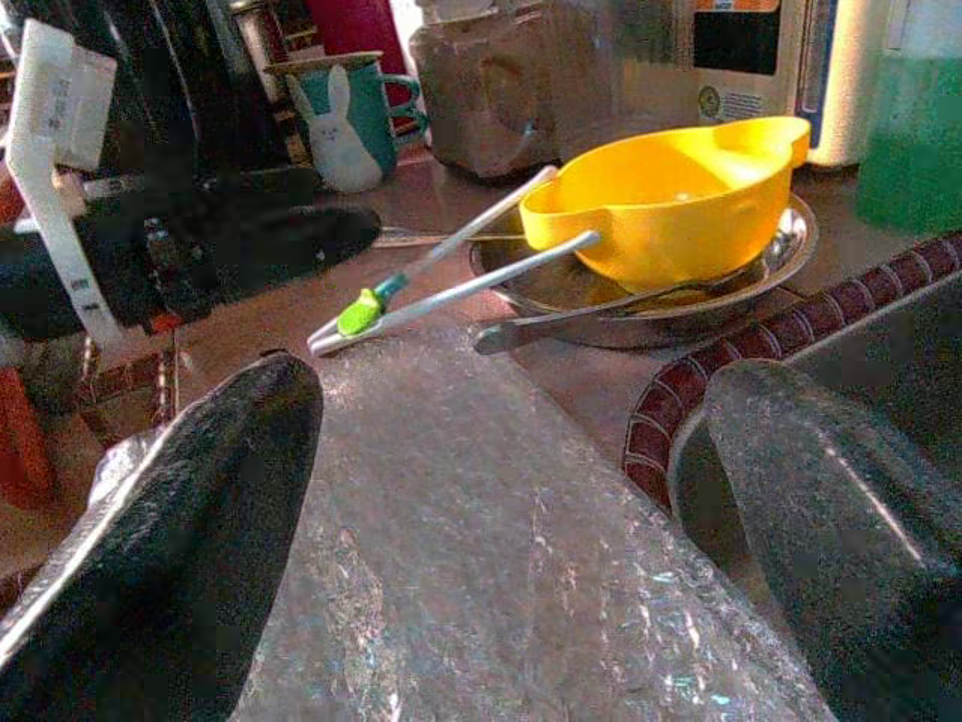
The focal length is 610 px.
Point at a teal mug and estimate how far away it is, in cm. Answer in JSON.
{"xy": [361, 112], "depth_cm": 48.5}
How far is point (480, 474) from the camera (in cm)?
19.9
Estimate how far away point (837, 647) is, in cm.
6.8
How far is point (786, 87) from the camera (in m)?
0.341
